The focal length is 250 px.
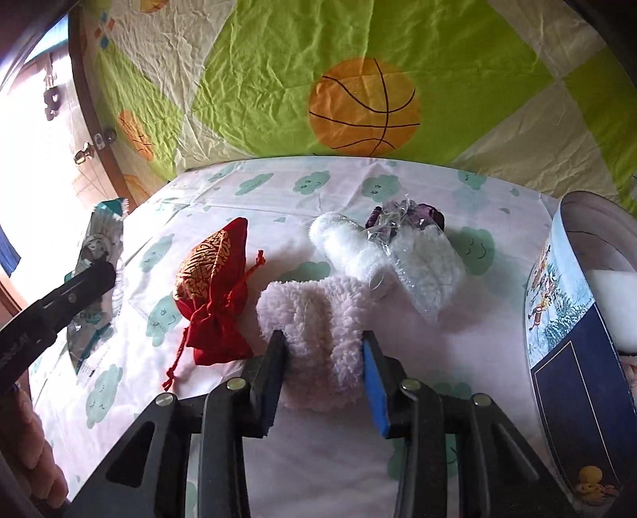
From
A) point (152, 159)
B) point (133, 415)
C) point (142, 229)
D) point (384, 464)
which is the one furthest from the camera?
point (152, 159)

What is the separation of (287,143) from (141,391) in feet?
1.198

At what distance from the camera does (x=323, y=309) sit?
0.128 m

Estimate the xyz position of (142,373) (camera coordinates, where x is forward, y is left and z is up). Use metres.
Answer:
(0.143, 0.141, -0.079)

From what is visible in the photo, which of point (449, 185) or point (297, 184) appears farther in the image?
point (297, 184)

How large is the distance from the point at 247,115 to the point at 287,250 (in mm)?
259

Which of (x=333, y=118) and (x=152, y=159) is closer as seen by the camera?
(x=333, y=118)

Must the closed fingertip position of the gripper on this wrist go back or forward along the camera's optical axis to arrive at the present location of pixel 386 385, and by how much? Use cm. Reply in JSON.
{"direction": "back", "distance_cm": 5.2}

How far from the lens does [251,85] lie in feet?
0.857

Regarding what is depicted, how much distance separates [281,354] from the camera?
4.24 inches

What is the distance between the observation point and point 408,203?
0.513ft

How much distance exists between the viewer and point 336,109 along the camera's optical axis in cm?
26.2

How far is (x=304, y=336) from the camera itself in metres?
0.115

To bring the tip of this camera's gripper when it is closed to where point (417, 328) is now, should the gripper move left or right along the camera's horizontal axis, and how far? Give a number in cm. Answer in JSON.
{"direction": "right", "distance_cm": 5.8}

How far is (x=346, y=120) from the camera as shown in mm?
272

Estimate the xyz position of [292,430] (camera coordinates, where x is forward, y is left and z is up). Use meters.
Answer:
(0.111, 0.015, -0.083)

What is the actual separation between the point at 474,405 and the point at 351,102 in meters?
0.317

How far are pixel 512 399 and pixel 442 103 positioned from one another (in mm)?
294

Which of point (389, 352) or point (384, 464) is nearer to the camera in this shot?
point (384, 464)

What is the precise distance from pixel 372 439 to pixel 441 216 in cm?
16.3

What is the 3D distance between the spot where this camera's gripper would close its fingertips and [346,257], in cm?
6.0

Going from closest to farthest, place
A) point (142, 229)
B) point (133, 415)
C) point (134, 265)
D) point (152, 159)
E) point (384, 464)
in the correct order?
point (384, 464), point (133, 415), point (134, 265), point (142, 229), point (152, 159)

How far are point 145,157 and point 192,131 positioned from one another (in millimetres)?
248

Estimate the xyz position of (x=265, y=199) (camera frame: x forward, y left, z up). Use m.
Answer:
(0.292, 0.070, 0.093)

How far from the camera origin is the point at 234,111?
1.008 ft

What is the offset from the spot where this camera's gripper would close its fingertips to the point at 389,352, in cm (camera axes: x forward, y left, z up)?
(0.5, -3.9, -0.9)

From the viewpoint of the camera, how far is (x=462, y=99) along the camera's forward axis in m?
0.191
